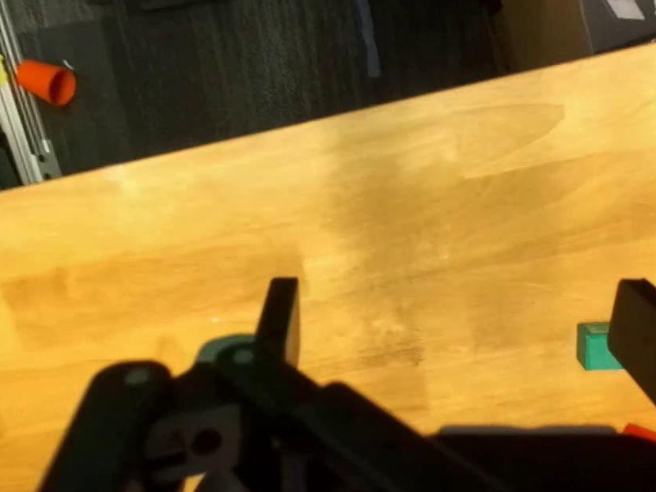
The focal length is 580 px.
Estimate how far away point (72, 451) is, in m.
0.088
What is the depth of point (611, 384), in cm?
50.2
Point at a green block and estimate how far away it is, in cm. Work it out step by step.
Location: (595, 358)
Edges: (598, 323), (600, 369)
Span in the image = √((600 − 598)² + (369 − 323)²) = 46 px
Actual span ≈ 4.0 cm
Distance = focal length × actual span ÷ span in the image = 580 × 4.0 ÷ 46 = 50.4 cm
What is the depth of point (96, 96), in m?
1.244
